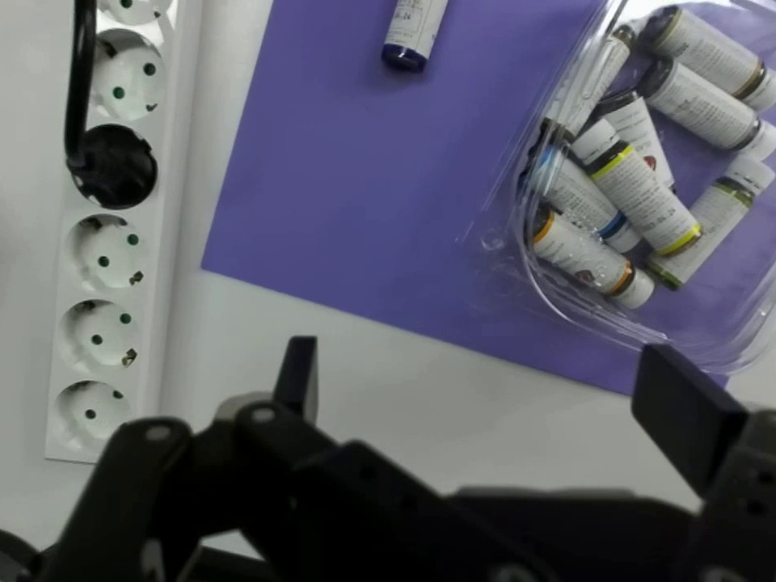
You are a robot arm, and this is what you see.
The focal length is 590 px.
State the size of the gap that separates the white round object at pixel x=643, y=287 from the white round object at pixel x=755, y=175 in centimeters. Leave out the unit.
6.5
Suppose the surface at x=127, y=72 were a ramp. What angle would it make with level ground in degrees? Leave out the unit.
4
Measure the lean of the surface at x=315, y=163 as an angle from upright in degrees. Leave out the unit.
90
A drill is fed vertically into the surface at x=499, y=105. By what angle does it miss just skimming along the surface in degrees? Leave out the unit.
90
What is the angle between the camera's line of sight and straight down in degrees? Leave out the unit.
13
